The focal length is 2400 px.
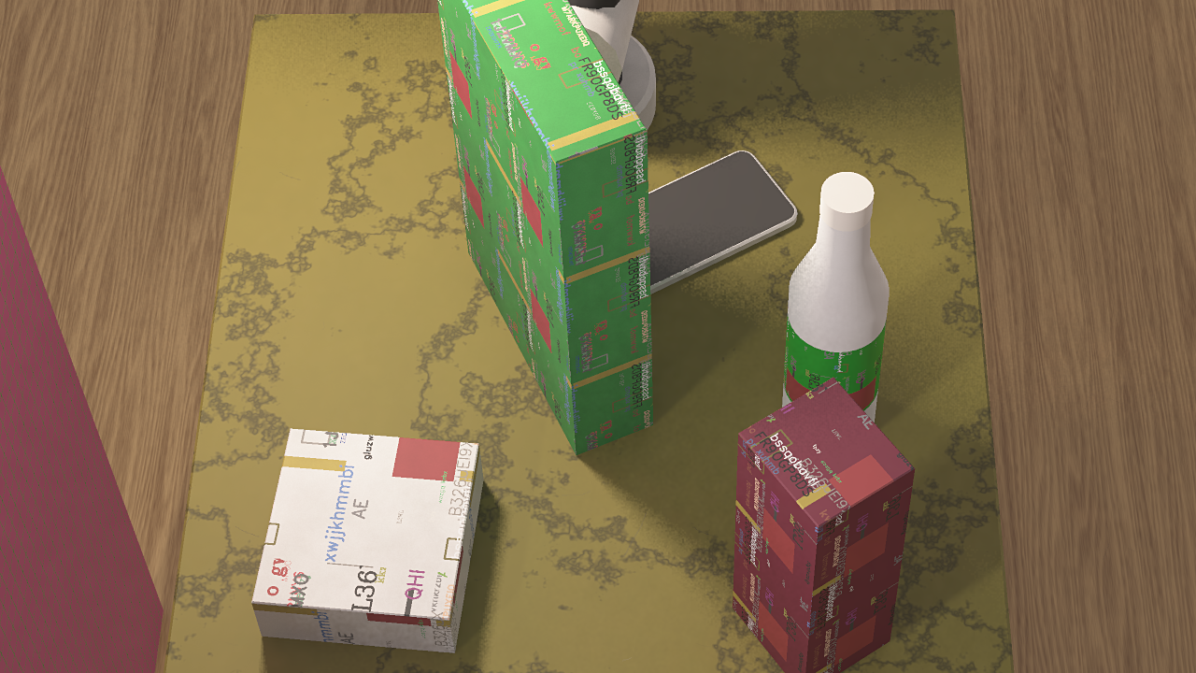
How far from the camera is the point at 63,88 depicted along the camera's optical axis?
117.30 inches

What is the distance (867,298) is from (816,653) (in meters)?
0.21

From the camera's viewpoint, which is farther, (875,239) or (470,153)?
(875,239)

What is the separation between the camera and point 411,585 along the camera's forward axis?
144.0 centimetres

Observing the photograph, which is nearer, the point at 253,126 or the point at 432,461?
the point at 432,461

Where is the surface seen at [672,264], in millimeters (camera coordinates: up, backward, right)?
(49, -1618, 50)

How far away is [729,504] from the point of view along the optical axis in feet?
4.98

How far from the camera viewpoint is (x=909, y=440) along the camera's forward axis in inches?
60.64

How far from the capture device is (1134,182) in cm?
284.2

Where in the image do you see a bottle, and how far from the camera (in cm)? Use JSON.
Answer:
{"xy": [838, 300], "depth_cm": 141.1}

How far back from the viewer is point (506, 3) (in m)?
1.37

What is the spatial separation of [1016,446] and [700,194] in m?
1.08

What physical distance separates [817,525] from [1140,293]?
1.56 meters

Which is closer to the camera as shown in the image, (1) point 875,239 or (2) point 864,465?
(2) point 864,465

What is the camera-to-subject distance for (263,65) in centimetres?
174.3

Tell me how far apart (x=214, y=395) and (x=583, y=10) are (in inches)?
13.81

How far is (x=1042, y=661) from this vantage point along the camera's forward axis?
2481 millimetres

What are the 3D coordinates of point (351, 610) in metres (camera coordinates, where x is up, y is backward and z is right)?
(-0.164, -1.432, -0.147)
